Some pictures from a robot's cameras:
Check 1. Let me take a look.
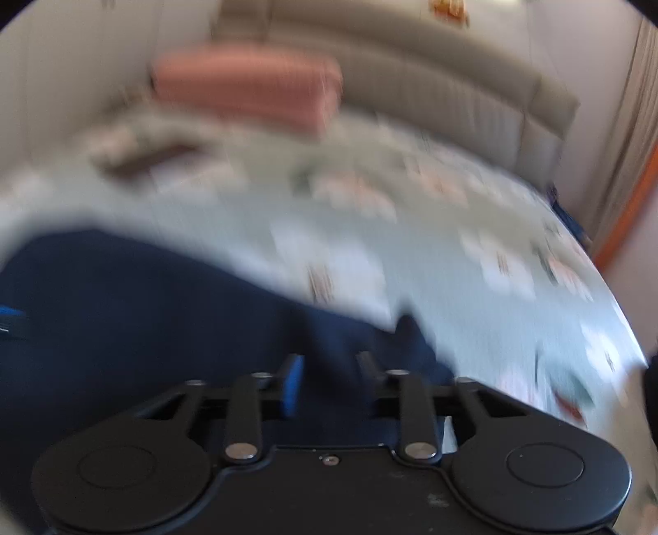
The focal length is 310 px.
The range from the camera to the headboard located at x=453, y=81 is 43.9 inches.
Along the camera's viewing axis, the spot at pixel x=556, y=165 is 49.7 inches out.
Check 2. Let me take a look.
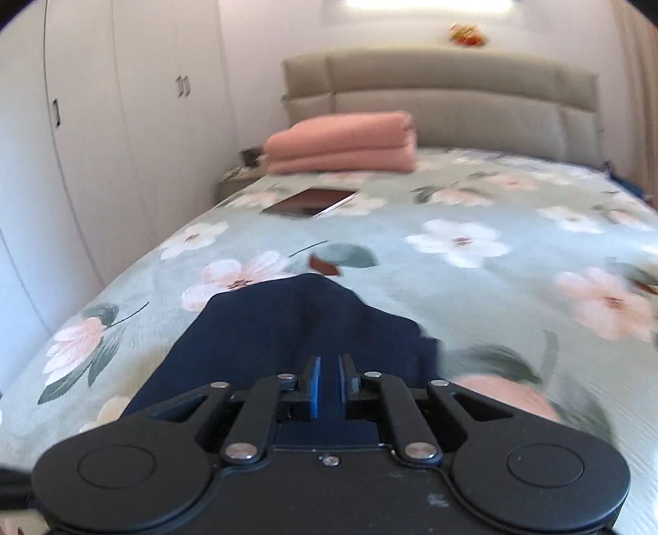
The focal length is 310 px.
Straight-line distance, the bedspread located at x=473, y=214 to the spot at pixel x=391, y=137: 22.1 inches.
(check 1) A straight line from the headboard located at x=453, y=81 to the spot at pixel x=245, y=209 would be 49.5 inches long.
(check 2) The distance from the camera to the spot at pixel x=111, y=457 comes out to 1.9 inches.
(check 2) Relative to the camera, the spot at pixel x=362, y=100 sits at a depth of 58.3 inches.
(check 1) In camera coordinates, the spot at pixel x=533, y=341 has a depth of 16.1 inches.
